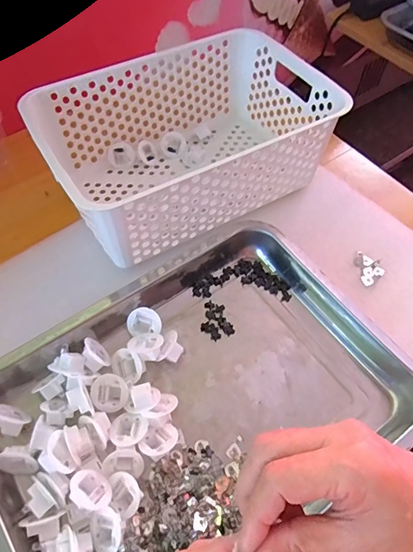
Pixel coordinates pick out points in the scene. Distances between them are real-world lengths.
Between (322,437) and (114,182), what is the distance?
0.442m

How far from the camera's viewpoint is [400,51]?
0.764 metres

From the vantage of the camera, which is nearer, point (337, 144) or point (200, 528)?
point (200, 528)

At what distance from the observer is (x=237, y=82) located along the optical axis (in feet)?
2.006

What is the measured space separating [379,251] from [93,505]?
40.9 centimetres

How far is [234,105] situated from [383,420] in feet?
1.577

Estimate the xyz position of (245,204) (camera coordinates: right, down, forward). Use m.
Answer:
(0.048, -0.087, 0.507)

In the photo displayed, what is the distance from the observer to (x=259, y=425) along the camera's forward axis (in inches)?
15.50

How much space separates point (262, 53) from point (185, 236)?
0.282 metres

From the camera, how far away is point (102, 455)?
373 mm

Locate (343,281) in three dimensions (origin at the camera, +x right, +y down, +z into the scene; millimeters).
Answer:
(160, 6, 482)

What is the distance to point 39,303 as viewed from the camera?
0.482 metres

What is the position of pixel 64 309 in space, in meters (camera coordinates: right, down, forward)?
(-0.168, 0.040, 0.489)

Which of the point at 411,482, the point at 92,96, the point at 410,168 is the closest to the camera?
the point at 411,482

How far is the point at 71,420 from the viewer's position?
37.9cm

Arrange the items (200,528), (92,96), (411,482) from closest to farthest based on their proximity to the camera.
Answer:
(411,482), (200,528), (92,96)

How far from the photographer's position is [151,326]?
0.427 metres

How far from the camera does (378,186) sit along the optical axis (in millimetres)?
587

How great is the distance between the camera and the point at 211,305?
460 millimetres

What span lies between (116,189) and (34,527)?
1.278 ft

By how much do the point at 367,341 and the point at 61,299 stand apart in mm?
344

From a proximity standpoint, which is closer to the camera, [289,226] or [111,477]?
[111,477]

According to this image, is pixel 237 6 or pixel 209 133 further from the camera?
pixel 237 6
